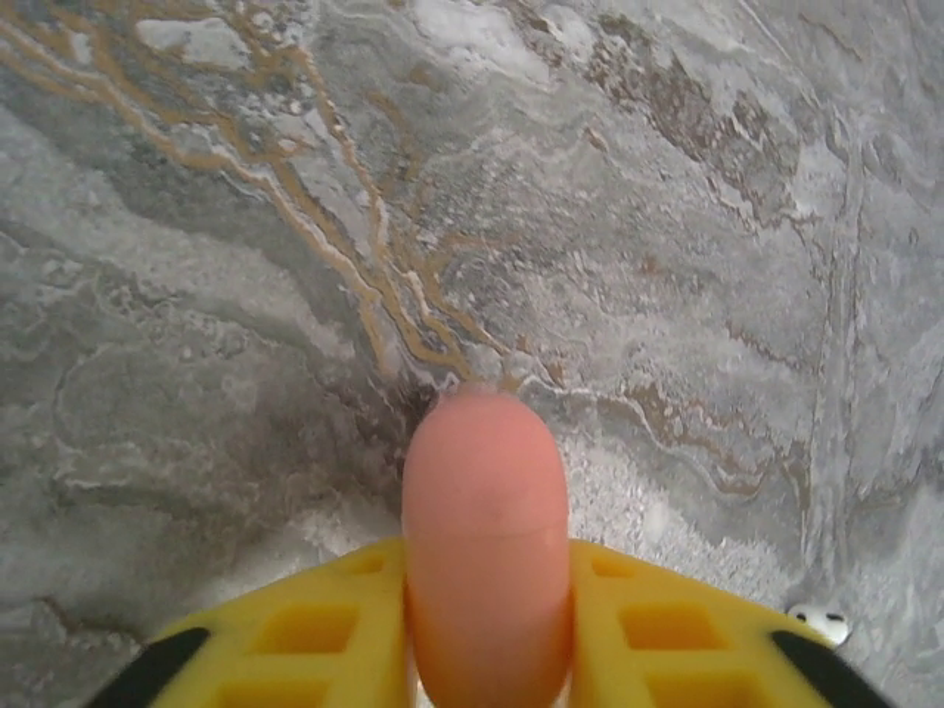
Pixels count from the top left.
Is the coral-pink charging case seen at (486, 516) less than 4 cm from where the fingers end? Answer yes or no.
yes
